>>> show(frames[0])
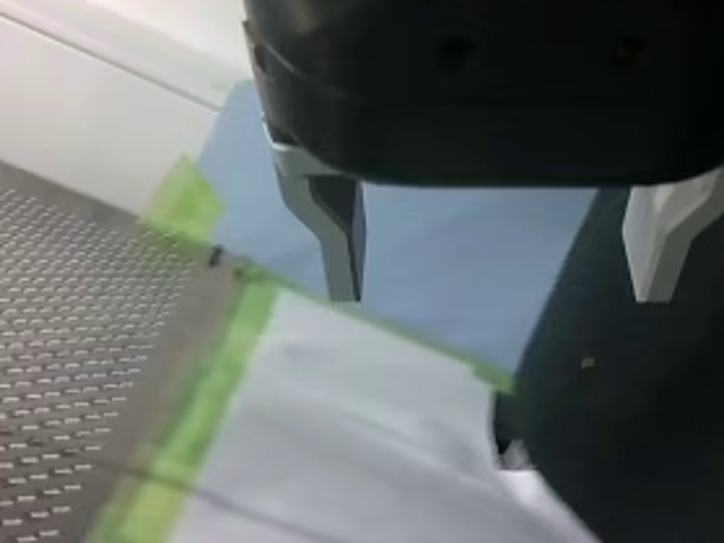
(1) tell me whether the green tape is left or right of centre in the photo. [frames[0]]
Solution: Left
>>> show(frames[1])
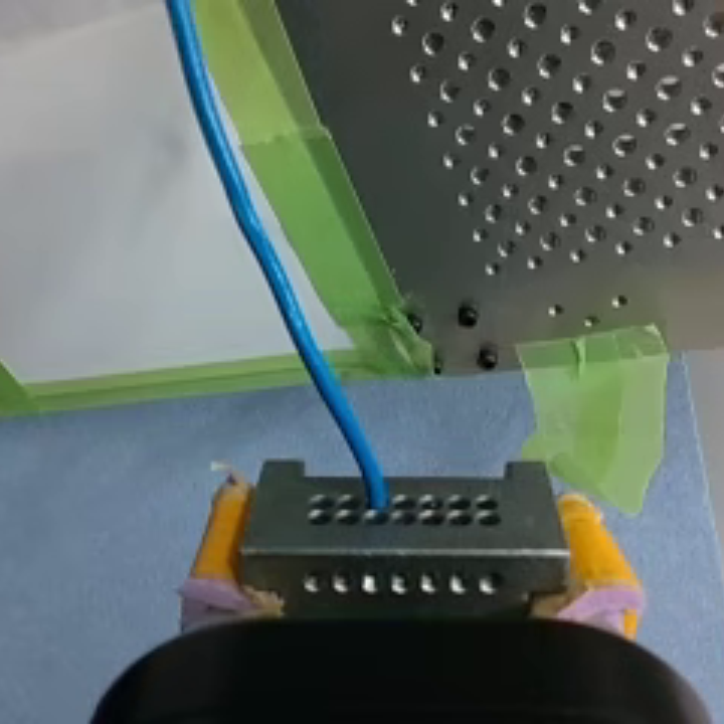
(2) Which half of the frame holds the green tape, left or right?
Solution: Right
